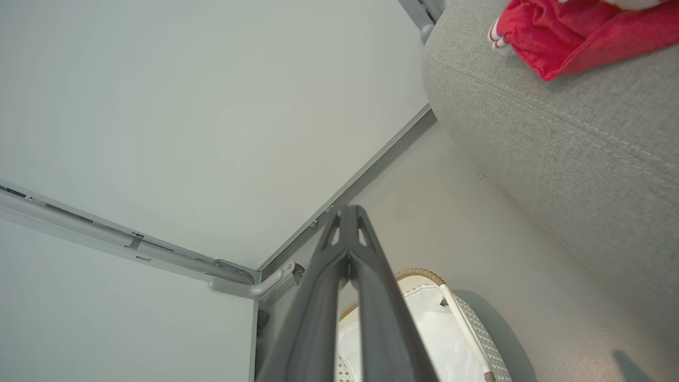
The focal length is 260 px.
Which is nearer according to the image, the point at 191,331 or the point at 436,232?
the point at 436,232

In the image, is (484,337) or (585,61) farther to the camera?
(484,337)

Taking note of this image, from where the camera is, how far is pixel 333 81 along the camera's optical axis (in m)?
0.662

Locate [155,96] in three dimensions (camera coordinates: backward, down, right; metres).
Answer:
(-0.608, -0.267, -0.435)

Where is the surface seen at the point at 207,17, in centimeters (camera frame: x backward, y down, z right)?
(-53.3, -40.0, -27.6)

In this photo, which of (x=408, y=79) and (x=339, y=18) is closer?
(x=339, y=18)

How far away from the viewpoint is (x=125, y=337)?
2.061ft

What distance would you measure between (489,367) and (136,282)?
87.4 centimetres

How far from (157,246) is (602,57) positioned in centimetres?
111.3

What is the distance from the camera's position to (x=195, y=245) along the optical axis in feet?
3.130

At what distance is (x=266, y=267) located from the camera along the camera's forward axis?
3.602 feet

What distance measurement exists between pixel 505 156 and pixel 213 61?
0.627 m

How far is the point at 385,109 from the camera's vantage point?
0.729m

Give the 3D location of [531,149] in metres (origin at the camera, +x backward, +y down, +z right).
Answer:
(-0.222, -0.051, 0.165)

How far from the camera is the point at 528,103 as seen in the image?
21.3 centimetres

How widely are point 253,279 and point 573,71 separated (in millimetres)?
1118

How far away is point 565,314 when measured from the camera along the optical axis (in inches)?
15.04

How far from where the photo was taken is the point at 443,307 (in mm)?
455

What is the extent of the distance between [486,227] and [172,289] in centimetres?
88.2

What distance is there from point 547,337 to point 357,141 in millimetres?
621

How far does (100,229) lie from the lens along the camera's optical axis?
786mm

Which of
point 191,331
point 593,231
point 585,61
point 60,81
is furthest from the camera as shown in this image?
point 191,331

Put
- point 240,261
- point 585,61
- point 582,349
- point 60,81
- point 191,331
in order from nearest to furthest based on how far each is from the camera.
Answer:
point 585,61, point 582,349, point 60,81, point 191,331, point 240,261
